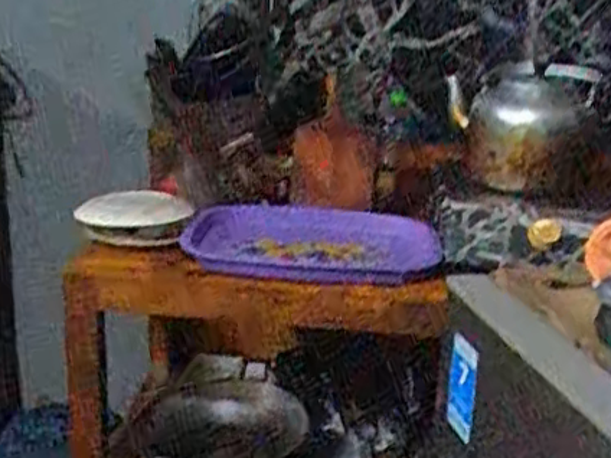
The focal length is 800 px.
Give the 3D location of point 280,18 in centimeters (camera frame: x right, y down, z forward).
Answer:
(-4.5, -38.0, 144.2)

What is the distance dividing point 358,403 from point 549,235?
1.591ft

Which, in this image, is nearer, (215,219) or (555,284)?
(555,284)

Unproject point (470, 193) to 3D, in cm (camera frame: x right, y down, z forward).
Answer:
(27.9, -6.0, 135.0)

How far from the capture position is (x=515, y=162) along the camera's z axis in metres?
1.355

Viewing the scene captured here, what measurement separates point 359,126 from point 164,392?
696mm

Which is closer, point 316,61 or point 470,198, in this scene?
point 470,198

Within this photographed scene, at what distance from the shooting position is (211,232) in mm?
1446

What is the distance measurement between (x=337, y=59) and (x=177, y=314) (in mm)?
638

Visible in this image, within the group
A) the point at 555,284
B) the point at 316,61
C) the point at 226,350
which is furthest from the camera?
the point at 316,61

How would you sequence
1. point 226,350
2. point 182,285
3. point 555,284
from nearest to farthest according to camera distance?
point 555,284 < point 182,285 < point 226,350

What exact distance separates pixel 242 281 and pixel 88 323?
300mm

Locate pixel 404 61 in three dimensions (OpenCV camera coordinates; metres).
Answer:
(0.199, -0.338, 1.612)

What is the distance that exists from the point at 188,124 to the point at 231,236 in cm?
25.7

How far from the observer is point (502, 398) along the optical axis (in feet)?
3.347

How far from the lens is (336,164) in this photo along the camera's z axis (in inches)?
69.54

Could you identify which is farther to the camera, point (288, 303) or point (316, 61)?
point (316, 61)

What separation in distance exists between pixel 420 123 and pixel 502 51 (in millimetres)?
225

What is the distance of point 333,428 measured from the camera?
4.946 feet

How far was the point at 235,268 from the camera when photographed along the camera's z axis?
1.251m

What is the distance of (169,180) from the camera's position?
1.854 meters

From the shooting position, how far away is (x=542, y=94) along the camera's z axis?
4.523 feet

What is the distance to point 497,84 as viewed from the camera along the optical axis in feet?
4.668
